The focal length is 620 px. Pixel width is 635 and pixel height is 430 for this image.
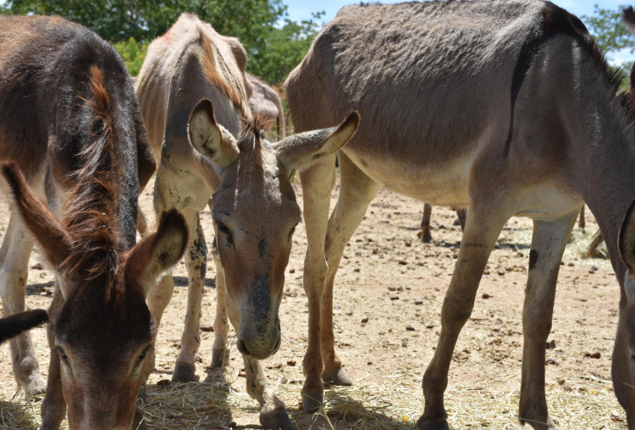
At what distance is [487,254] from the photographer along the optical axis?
4.14 meters

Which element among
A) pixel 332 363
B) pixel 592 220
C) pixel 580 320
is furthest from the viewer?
pixel 592 220

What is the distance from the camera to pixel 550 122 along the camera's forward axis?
3.99 m

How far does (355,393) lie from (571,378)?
1.89m

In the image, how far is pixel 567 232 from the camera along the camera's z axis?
175 inches

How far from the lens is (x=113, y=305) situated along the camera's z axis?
268 cm

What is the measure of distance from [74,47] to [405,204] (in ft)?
35.8

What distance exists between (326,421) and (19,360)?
7.65 feet

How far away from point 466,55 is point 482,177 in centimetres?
100

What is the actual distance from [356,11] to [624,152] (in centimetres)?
298

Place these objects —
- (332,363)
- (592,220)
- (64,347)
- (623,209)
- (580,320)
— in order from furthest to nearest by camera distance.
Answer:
(592,220), (580,320), (332,363), (623,209), (64,347)

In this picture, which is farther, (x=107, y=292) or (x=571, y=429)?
(x=571, y=429)

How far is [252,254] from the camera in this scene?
11.1 feet

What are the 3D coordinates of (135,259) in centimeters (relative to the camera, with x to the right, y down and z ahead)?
(-84, 20, 286)

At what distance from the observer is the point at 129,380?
2672 millimetres

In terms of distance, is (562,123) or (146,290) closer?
(146,290)

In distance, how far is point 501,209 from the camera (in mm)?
4031

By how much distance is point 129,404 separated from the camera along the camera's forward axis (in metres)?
2.68

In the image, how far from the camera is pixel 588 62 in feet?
13.1

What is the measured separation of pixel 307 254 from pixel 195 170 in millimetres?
1212

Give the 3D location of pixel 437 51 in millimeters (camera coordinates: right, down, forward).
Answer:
(916, -1249, 4734)

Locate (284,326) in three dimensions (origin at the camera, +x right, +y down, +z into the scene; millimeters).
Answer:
(-339, 1124, 6277)

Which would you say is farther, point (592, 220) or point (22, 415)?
point (592, 220)
